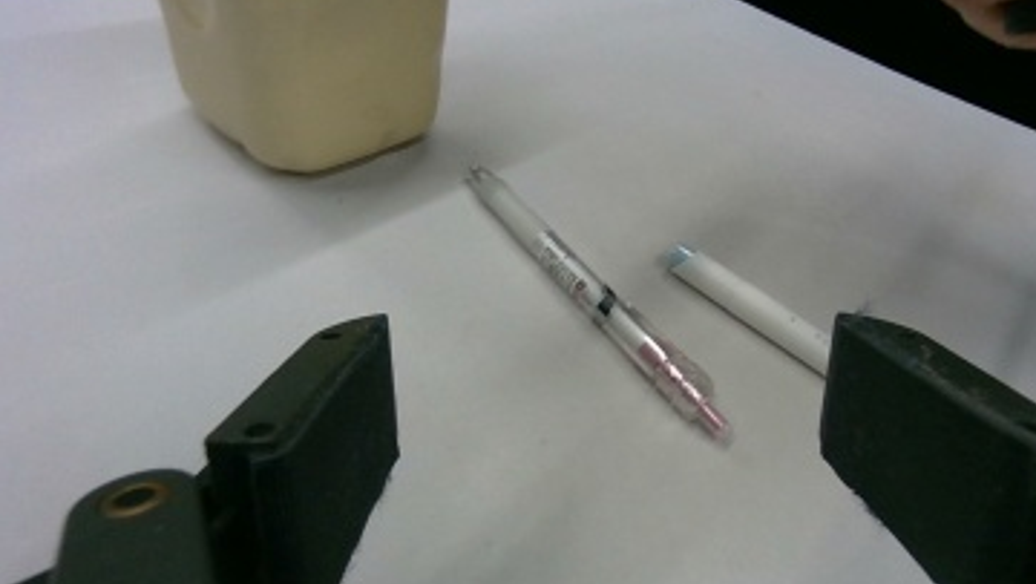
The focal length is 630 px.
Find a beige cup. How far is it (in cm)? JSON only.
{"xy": [303, 38], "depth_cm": 19.6}
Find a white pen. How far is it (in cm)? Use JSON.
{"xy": [749, 303], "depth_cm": 22.8}
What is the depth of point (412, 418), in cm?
17.7
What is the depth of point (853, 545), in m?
0.176
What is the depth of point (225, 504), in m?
0.063
